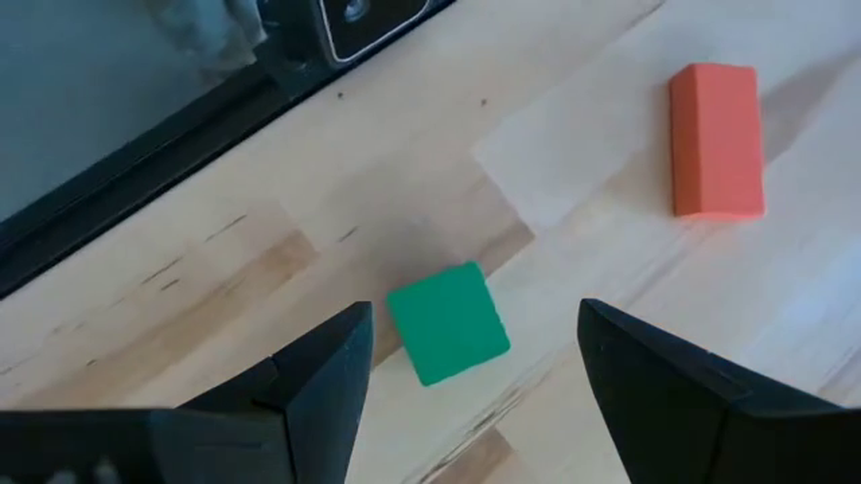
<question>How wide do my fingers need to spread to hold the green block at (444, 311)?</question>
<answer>Around 2.9 centimeters across.</answer>
